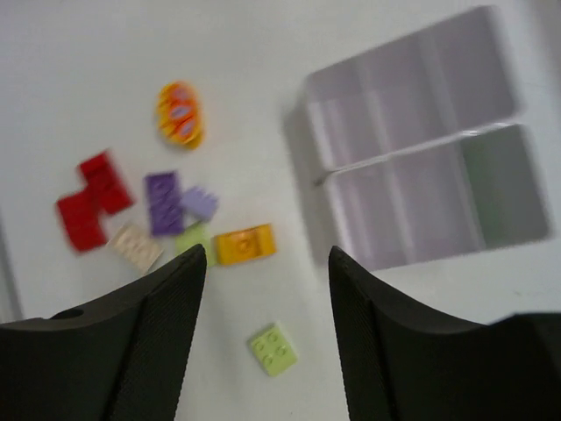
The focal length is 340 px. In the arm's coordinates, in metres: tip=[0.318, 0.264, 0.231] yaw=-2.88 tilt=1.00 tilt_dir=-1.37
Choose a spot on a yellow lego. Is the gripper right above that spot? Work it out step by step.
Yellow lego: at (252, 243)
Going straight down, the gripper lands at: (255, 252)
Error right in the image ≈ -0.005 m
Error up in the image ≈ 0.010 m
Image right, in the arm's axes = (cos(yaw), sin(yaw)) = (cos(-2.88), sin(-2.88)) = (-0.966, -0.259)
Image up, in the arm's axes = (-sin(yaw), cos(yaw)) = (0.259, -0.966)
Move = error right · image right + error up · image up = -0.005 · (-0.966, -0.259) + 0.010 · (0.259, -0.966) = (0.007, -0.008) m
Target = tip + move = (0.318, 0.264) + (0.007, -0.008) = (0.325, 0.256) m
Distance to move = √(0.007² + (-0.008)²) = 0.011 m
Lined up (within 0.02 m)? 0.011 < 0.02, so yes
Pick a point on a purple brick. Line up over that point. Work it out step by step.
Purple brick: at (162, 186)
Going straight down, the gripper lands at: (255, 252)
Error right in the image ≈ -0.095 m
Error up in the image ≈ 0.065 m
Image right, in the arm's axes = (cos(yaw), sin(yaw)) = (cos(-2.88), sin(-2.88)) = (-0.966, -0.259)
Image up, in the arm's axes = (-sin(yaw), cos(yaw)) = (0.259, -0.966)
Move = error right · image right + error up · image up = -0.095 · (-0.966, -0.259) + 0.065 · (0.259, -0.966) = (0.109, -0.038) m
Target = tip + move = (0.318, 0.264) + (0.109, -0.038) = (0.427, 0.226) m
Distance to move = √(0.109² + (-0.038)²) = 0.115 m
Lined up already (within 0.02 m)? 0.115 ≥ 0.02, so no
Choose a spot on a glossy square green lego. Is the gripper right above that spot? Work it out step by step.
Glossy square green lego: at (272, 348)
Going straight down, the gripper lands at: (255, 252)
Error right in the image ≈ 0.018 m
Error up in the image ≈ -0.096 m
Image right, in the arm's axes = (cos(yaw), sin(yaw)) = (cos(-2.88), sin(-2.88)) = (-0.966, -0.259)
Image up, in the arm's axes = (-sin(yaw), cos(yaw)) = (0.259, -0.966)
Move = error right · image right + error up · image up = 0.018 · (-0.966, -0.259) + (-0.096) · (0.259, -0.966) = (-0.042, 0.088) m
Target = tip + move = (0.318, 0.264) + (-0.042, 0.088) = (0.276, 0.352) m
Distance to move = √((-0.042)² + 0.088²) = 0.098 m
Lined up (within 0.02 m)? 0.098 ≥ 0.02, so no
